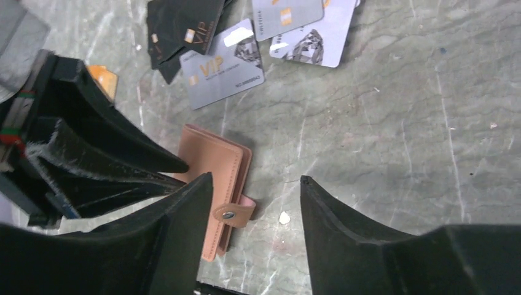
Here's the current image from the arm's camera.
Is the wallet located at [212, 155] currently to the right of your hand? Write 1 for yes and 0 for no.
0
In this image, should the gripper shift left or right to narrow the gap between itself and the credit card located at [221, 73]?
Left
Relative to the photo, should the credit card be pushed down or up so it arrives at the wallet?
Down
